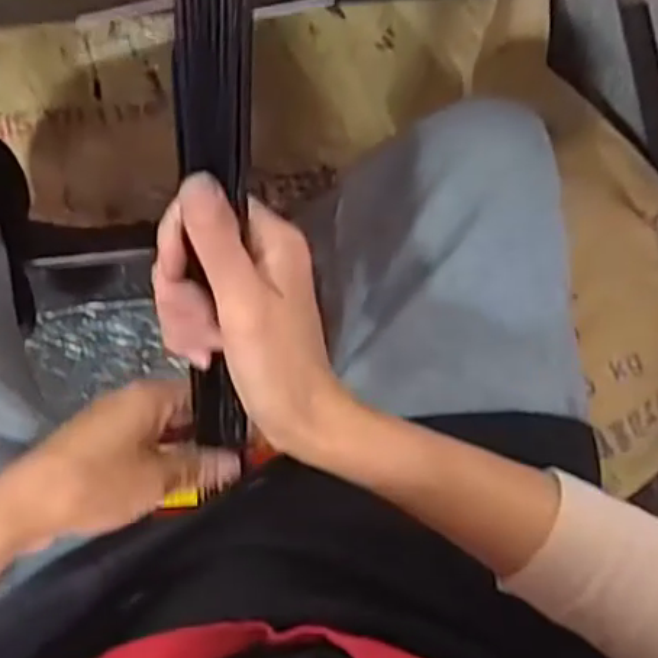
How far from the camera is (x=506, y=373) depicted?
52.1 centimetres

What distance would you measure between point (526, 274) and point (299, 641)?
267mm

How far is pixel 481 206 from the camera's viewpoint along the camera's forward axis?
20.75 inches

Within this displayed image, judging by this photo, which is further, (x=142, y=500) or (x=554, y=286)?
(x=554, y=286)

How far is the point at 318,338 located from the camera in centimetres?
36.3

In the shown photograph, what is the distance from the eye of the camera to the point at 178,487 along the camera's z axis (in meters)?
0.41

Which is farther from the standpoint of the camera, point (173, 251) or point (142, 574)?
point (142, 574)

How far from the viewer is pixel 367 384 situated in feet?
1.65

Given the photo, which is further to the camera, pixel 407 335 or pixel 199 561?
pixel 407 335

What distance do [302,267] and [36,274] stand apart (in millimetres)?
765

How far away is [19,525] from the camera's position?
0.35 meters

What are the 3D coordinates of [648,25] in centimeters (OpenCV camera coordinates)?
(38.2, -36.8, 99.8)

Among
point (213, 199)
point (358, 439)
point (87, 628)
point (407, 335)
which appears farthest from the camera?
point (407, 335)

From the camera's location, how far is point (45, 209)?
105.8 cm

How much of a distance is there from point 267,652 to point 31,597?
0.397ft

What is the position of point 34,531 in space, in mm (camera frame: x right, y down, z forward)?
(-129, 88, 352)

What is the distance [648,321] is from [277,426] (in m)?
0.71

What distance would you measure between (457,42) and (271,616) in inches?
21.19

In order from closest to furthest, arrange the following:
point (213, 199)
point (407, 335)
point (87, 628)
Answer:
point (213, 199) → point (87, 628) → point (407, 335)

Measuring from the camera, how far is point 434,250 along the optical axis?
1.724ft

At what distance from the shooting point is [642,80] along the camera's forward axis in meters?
1.01

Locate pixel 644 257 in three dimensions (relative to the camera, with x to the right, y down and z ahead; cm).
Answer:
(35.3, -8.3, 94.7)

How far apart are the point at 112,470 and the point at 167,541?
69 millimetres
